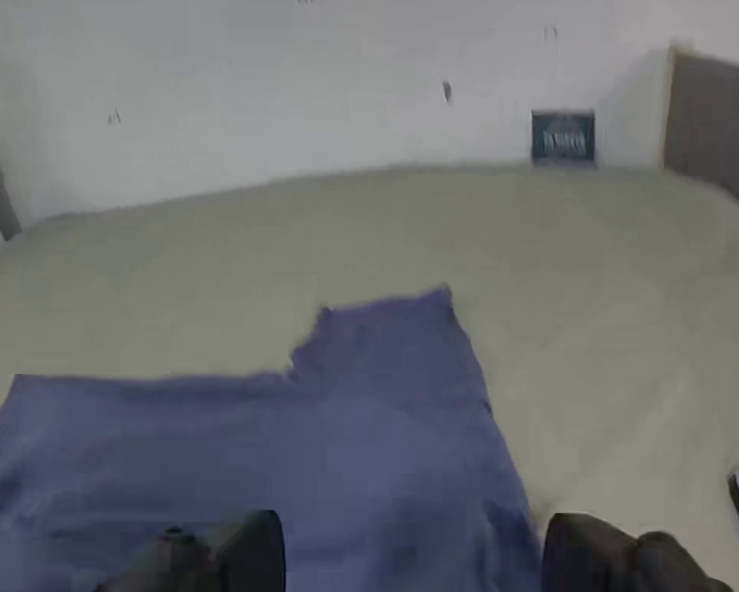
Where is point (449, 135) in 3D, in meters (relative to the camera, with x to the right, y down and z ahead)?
(0.202, -0.425, 1.100)

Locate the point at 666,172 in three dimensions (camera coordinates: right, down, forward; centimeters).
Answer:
(67.5, -29.9, 83.7)

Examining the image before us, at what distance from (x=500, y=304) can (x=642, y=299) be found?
0.596ft

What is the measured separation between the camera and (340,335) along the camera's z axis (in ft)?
1.608

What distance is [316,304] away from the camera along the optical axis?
1.872 ft

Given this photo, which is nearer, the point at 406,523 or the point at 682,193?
the point at 406,523

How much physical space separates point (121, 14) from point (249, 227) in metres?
0.834

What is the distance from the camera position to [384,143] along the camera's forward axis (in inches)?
44.36

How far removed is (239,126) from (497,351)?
999 millimetres

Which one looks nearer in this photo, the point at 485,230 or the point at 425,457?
the point at 425,457

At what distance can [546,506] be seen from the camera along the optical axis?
0.959 feet

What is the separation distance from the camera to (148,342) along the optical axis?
547 mm

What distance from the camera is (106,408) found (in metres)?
0.436

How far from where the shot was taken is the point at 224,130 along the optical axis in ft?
3.751

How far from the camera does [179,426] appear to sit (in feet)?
1.206

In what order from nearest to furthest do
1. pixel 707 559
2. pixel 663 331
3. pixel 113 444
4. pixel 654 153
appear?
1. pixel 707 559
2. pixel 113 444
3. pixel 663 331
4. pixel 654 153

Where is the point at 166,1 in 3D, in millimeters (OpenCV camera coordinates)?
(-570, -800, 956)

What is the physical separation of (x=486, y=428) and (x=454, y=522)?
96mm

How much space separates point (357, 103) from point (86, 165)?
2.994 ft

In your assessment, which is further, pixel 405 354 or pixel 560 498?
pixel 405 354

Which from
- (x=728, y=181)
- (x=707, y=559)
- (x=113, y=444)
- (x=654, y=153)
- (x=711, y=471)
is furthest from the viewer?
(x=654, y=153)

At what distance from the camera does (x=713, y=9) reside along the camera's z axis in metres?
0.767

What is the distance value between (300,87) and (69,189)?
0.898 meters
